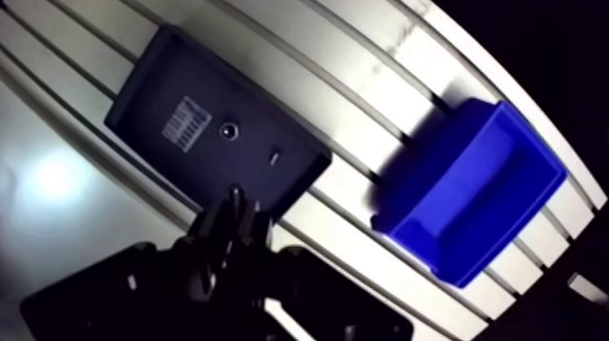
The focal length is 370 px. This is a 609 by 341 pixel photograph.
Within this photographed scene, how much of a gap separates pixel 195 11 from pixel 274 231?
0.814 feet

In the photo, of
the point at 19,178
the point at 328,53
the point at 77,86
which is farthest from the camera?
the point at 19,178

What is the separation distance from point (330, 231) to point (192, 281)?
282 mm

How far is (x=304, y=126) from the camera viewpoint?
0.363 meters

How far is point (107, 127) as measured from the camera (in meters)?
0.344

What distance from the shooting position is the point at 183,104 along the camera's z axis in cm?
35.6

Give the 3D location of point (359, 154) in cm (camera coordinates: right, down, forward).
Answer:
(5.5, -1.6, 36.3)

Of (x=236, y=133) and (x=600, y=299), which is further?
(x=600, y=299)

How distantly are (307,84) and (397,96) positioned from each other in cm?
8.7

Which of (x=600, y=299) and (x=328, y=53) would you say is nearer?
(x=328, y=53)

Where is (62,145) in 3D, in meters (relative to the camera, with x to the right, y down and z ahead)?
(-0.295, -0.032, 0.380)

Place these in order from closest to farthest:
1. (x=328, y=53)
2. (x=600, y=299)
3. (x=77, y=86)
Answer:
(x=328, y=53) < (x=77, y=86) < (x=600, y=299)

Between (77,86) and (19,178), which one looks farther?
(19,178)

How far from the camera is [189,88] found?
351 millimetres

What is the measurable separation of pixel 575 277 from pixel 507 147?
1.552 m

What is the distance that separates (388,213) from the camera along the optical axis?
1.095 feet

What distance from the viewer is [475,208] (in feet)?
1.190

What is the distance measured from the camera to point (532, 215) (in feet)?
0.953

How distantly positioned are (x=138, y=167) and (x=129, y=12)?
0.576 feet

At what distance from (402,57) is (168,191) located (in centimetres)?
28.7

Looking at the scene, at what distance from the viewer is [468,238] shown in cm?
34.7

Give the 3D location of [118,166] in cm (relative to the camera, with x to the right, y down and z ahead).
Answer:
(-21.7, -0.5, 39.2)

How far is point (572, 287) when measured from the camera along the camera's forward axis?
1360 mm
